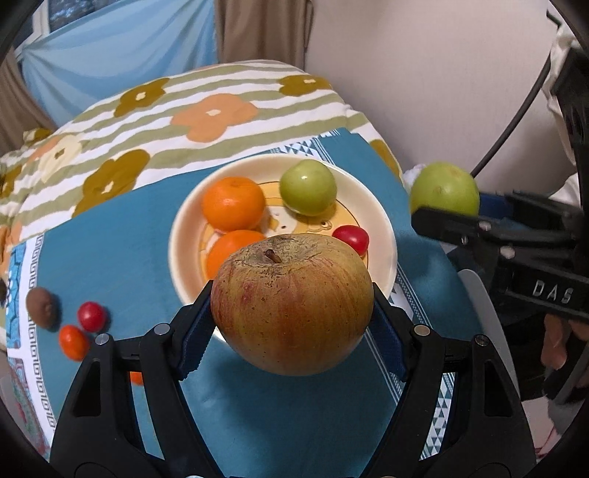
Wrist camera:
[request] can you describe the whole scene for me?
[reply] a black gripper holds a big yellow-red apple above a cream plate with orange and green fruits and a small red one on it. the plate is on a teal cloth with a few more small fruits scattered to the left, and behind it there's a striped, flowery fabric and a light blue curtain. on the right, another black device with a green fruit at its end reaches into view, with someone's fingers just visible.
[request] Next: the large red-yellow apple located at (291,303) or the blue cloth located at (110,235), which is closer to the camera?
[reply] large red-yellow apple
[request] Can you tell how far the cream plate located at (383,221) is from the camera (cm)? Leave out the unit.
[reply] 19.6
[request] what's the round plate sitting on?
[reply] it's sitting on a blue-teal cloth with patterned borders.
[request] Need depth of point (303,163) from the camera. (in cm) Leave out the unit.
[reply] 20.3
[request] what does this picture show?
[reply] a gripper's view of an apple held over a plate of fruit on a blue cloth, with a second gripper-like device and a green fruit at the right.
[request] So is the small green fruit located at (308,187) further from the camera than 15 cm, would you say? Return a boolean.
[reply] True
